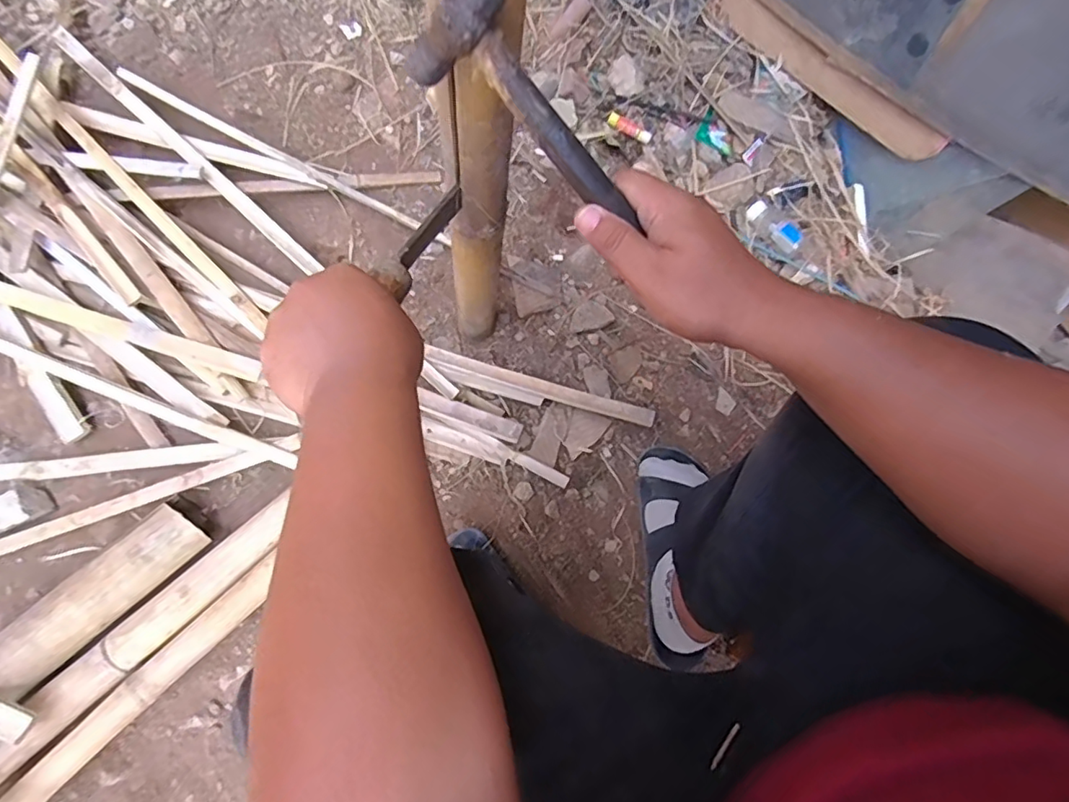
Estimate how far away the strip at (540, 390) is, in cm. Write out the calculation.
Edge pixels: (426, 359), (653, 425)
Real size: about 30.5 cm
Size in pixels = sqrt((653 - 426)^2 + (425 - 359)^2) = 236 px
Focal length: about 560 px
Distance = focal length * real size / size in pixels = 560 * 30.5 / 236 = 72.4 cm
